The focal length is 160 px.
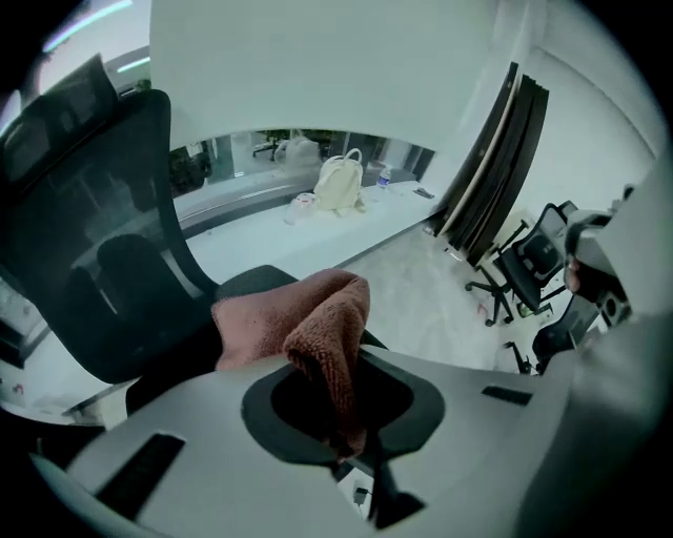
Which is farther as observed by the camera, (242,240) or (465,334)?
(465,334)

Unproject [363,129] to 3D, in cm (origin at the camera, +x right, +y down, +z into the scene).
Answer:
(11.1, -57.2, 52.8)

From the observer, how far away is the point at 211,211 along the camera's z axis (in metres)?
0.553

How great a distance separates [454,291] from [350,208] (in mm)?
1110

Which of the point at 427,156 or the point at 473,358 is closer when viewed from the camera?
the point at 473,358

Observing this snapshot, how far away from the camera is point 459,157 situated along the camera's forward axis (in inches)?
39.26

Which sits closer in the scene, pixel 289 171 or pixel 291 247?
pixel 291 247

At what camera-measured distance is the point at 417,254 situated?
4.286 feet

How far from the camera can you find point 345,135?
712 mm

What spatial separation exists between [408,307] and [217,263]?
3.514 feet

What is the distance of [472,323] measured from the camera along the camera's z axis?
39.58 inches

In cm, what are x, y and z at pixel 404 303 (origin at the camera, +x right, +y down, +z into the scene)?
(45.5, 23.5, 100.2)

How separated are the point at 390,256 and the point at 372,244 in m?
0.244

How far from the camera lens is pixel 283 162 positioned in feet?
2.657

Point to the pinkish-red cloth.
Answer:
[306,316]

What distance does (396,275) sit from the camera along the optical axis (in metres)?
1.126

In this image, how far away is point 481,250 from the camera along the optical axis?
1.318 meters

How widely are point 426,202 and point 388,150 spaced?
1.770 ft
